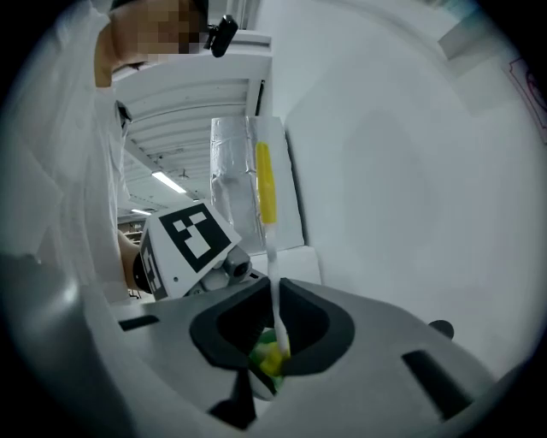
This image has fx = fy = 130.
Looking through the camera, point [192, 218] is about 10 cm away.
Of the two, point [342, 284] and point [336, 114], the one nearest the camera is point [336, 114].
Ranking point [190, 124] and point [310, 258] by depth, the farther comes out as point [190, 124].
